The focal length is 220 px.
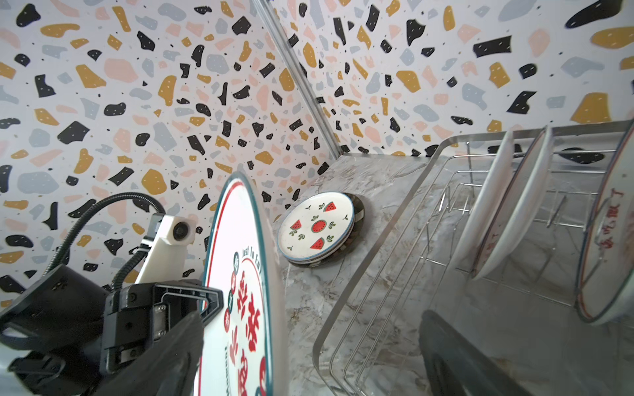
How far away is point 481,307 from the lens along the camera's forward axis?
291 mm

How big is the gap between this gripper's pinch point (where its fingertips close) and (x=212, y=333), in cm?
17.2

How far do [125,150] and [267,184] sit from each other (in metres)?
0.393

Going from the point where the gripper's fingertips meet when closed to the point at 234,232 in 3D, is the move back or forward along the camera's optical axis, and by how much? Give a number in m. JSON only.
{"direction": "forward", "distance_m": 0.090}

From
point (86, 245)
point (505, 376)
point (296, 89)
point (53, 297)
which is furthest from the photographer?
point (296, 89)

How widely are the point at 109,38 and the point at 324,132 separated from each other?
2.071 feet

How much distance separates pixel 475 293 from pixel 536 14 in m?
0.376

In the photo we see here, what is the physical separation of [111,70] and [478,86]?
816mm

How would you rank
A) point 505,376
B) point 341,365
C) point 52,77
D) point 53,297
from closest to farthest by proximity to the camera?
point 505,376
point 53,297
point 341,365
point 52,77

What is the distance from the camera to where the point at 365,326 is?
35.1 centimetres

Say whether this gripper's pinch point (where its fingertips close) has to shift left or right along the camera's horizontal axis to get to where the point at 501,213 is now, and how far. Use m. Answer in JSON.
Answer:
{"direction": "right", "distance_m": 0.184}

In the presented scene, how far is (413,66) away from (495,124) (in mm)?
197

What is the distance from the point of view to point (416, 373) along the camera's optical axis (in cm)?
27.7

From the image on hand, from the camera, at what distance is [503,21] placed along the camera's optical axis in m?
0.340

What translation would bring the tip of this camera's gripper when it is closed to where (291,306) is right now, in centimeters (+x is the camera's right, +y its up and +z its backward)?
(-4.3, -15.9, -35.8)

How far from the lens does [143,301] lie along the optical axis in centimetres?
21.3

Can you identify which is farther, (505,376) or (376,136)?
(376,136)

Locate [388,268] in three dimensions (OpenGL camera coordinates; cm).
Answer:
(13.8, -12.2, -40.3)

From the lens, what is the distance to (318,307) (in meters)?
0.419

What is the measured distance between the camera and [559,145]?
0.384 metres

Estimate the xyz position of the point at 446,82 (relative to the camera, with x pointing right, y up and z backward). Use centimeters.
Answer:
(27.6, 21.9, -45.3)

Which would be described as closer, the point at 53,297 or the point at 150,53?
the point at 53,297

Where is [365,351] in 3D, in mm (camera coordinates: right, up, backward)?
(78, -212, -325)

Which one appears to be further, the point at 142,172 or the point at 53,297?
the point at 142,172

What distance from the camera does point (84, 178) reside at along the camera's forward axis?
545 millimetres

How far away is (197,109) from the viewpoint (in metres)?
0.641

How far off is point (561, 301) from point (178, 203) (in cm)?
79.9
